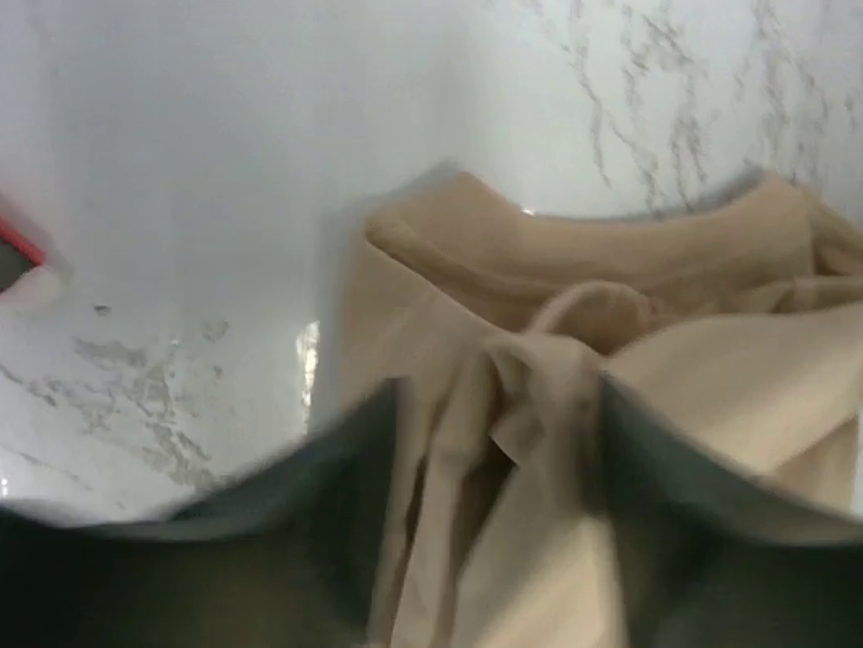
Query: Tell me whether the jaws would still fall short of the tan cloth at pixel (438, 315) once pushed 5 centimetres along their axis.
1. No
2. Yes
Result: 1
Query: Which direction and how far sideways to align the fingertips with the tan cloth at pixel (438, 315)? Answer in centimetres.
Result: left: 1.6 centimetres
